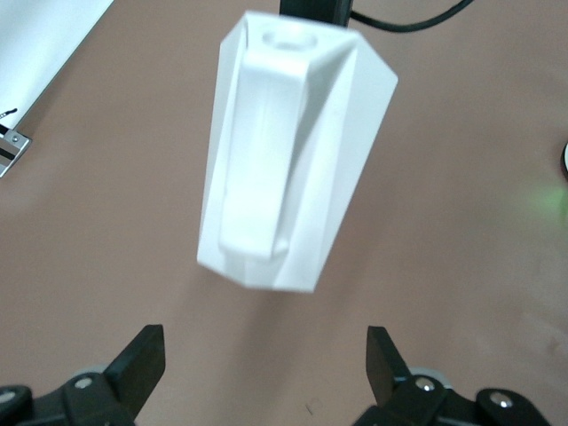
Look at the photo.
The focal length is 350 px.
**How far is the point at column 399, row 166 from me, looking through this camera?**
65.4 centimeters

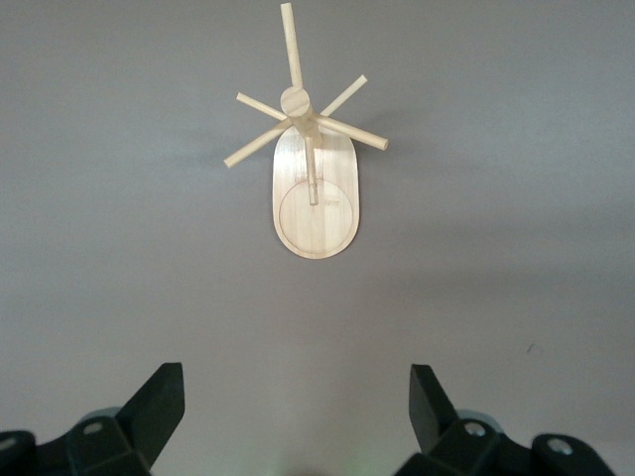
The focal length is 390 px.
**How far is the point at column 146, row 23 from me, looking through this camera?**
59.1 centimeters

